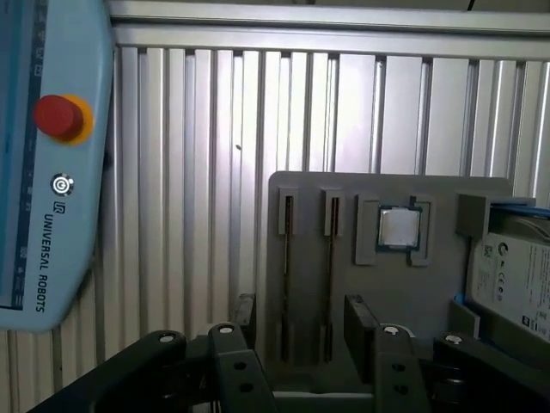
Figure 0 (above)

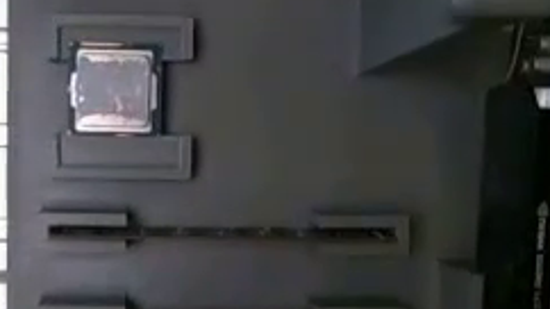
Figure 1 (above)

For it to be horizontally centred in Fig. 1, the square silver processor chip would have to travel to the right.
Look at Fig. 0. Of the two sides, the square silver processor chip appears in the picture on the right.
